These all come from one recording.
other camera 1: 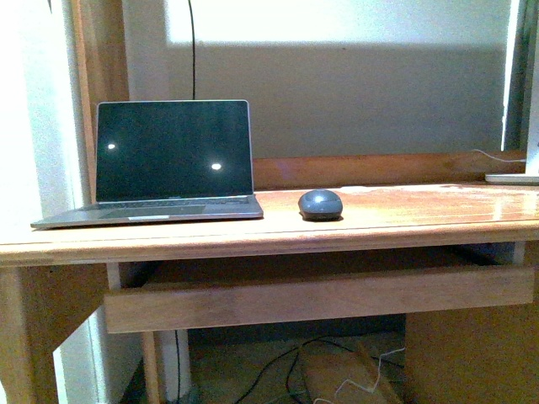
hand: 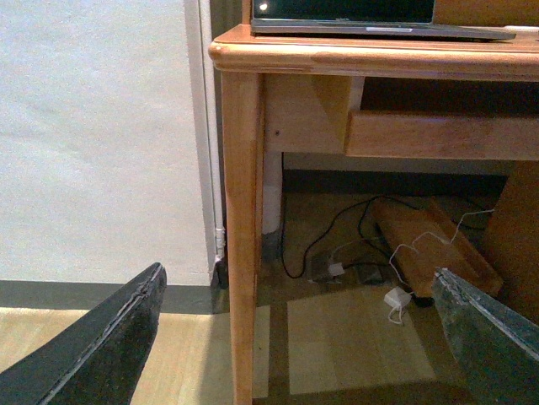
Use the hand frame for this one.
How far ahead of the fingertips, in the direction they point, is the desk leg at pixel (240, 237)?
0.295 metres
